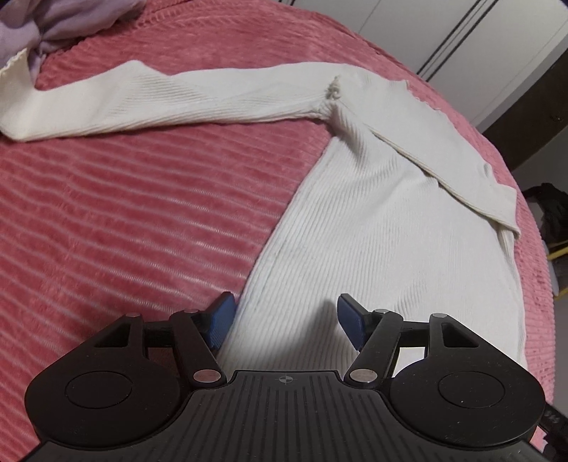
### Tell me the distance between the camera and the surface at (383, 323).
That's 9 cm.

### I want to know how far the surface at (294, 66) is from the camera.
Approximately 30 cm.

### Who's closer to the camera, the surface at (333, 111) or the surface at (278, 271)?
The surface at (278, 271) is nearer the lens.

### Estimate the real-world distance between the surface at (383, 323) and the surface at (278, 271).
9 cm or so.

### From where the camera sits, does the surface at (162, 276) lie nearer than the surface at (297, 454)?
no

